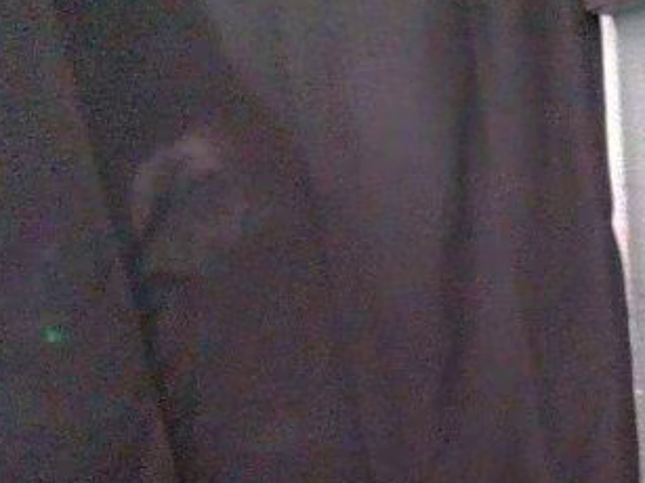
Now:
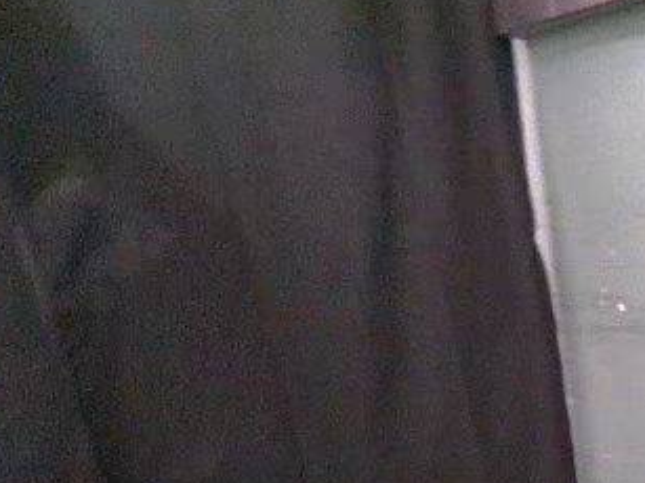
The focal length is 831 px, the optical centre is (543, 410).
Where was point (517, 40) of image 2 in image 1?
[606, 17]
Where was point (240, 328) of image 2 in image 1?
[310, 302]
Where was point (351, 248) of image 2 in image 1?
[424, 226]
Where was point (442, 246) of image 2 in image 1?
[516, 228]
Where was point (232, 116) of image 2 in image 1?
[311, 87]
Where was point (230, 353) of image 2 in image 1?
[298, 327]
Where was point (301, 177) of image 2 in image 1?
[377, 152]
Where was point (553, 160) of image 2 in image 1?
[635, 143]
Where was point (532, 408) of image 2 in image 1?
[599, 398]
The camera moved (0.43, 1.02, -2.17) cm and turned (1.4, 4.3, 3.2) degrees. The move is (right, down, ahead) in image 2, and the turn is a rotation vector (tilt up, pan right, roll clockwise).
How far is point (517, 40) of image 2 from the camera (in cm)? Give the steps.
Match in image 1: (606, 17)
Lens distortion: small
With the camera's turn undone = (606, 17) rotated by (-1.4, -4.3, -3.2) degrees = (522, 41)
Shift in x = 522 − 517 = 5 px, too small to triangulate
Depth by eye ≈ 89.4 cm
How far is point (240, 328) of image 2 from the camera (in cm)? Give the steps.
Match in image 1: (310, 302)
Lens distortion: small
With the camera's turn undone = (310, 302) rotated by (-1.4, -4.3, -3.2) degrees = (237, 335)
Shift in y = 335 − 328 = 7 px, too small to triangulate
Depth by eye ≈ 85.8 cm
